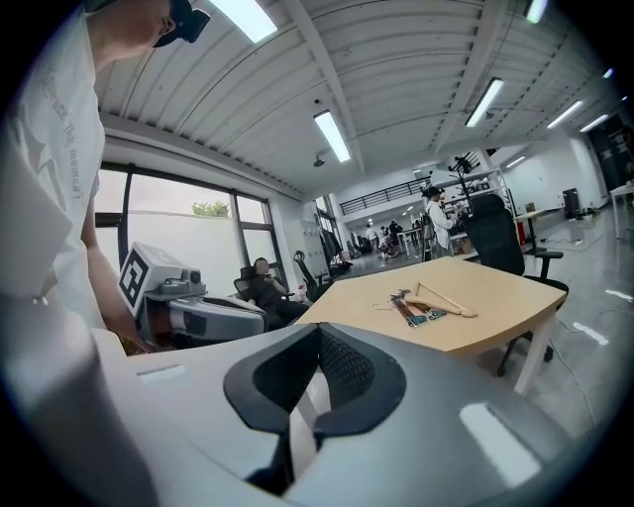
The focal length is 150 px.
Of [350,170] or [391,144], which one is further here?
[350,170]

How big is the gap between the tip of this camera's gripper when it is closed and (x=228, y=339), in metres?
0.102

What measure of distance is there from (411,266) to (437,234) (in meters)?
1.158

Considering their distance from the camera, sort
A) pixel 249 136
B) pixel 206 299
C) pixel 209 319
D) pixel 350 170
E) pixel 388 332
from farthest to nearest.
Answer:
pixel 350 170 > pixel 249 136 > pixel 388 332 > pixel 206 299 > pixel 209 319

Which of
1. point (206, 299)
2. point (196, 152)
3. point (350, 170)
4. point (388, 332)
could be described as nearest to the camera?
point (206, 299)

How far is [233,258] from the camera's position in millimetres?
2274

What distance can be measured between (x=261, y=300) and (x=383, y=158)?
12.673 feet

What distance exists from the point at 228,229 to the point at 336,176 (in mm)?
2872

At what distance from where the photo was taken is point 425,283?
26.00 inches

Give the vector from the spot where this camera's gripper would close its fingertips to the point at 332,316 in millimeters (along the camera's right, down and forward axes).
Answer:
(75, 253, 537)

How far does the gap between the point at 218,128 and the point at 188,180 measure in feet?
2.919

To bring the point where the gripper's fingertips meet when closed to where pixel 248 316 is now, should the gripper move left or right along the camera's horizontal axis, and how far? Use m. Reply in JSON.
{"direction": "left", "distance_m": 0.066}

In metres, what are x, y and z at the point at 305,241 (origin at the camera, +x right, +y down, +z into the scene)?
(-0.238, -0.159, 2.997)

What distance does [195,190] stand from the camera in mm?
1836

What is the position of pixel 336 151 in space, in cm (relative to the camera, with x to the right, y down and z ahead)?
(29.3, -152.4, 208.0)

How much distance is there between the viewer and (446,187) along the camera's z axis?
2.543m

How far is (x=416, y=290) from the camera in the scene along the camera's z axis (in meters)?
0.618

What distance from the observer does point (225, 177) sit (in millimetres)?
2046

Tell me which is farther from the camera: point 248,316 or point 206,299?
point 206,299

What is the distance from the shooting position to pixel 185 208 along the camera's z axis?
1.676 metres

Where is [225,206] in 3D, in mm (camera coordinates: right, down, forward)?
(-1594, -738, 2313)

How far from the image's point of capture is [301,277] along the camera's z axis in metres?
3.167

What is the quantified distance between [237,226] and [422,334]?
2.727 m

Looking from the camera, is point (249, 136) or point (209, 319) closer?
point (209, 319)

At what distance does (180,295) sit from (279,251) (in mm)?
3135

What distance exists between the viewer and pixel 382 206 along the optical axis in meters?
4.415

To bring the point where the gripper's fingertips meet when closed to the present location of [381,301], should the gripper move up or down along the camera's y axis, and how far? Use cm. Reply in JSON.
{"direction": "down", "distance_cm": 19.0}
